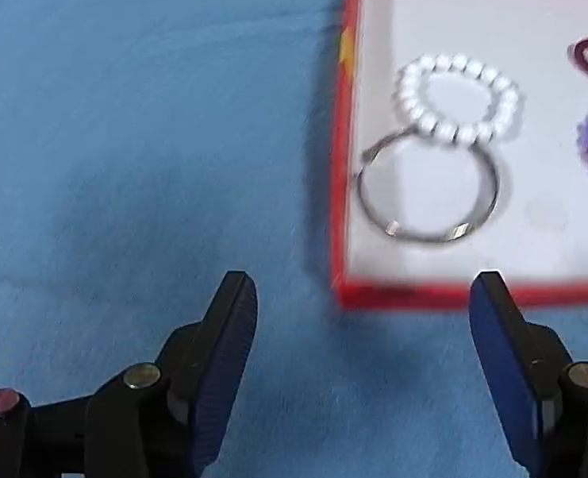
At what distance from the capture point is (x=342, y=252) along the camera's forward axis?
0.180 m

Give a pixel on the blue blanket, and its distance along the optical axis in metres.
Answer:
(105, 169), 0.239 metres

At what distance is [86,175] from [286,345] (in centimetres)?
13.8

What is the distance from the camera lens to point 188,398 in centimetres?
7.9

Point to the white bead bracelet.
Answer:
(457, 96)

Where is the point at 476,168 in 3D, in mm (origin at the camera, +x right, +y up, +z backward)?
(84, 31, -212)

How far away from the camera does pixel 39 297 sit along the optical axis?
0.205m

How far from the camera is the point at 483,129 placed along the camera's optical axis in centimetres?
21.7

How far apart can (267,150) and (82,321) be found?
11.9cm

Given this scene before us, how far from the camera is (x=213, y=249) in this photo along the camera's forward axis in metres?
0.210

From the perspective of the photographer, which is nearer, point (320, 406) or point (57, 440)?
point (57, 440)

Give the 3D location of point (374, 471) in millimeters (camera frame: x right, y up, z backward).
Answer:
(26, -85, -160)

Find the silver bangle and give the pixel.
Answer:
(425, 189)

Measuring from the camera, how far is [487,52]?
0.249 metres

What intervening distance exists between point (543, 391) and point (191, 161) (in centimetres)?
19.8

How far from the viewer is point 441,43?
0.256m

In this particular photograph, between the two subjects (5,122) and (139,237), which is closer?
(139,237)

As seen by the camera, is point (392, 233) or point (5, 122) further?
point (5, 122)

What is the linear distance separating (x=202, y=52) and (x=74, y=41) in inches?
4.27

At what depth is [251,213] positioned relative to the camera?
0.218 m
